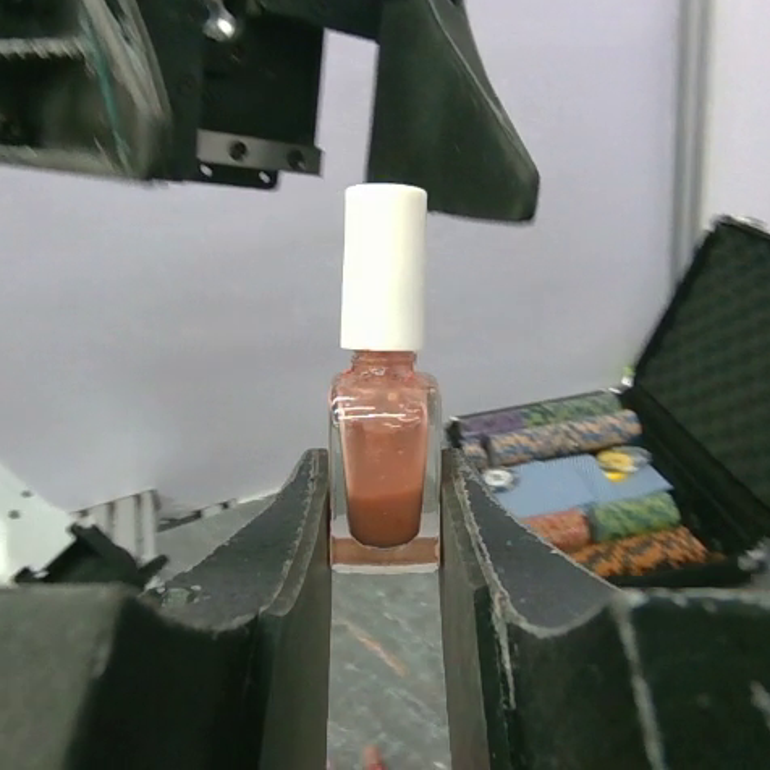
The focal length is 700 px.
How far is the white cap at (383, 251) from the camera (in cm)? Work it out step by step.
Physical size ~ 3.0 cm
Edge pixels: (381, 351), (386, 184)
Size in pixels = sqrt((386 - 381)**2 + (351 - 184)**2) = 167 px
Depth = focal length * physical size / size in pixels = 700 * 3.0 / 167 = 12.6 cm
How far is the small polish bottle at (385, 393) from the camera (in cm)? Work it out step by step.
Physical size ~ 6.8 cm
Edge pixels: (385, 185), (385, 566)
Size in pixels = 566 - 185 = 381 px
Depth = focal length * physical size / size in pixels = 700 * 6.8 / 381 = 12.5 cm
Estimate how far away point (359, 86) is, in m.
0.711
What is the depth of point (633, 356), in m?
0.974
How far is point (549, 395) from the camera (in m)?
0.948
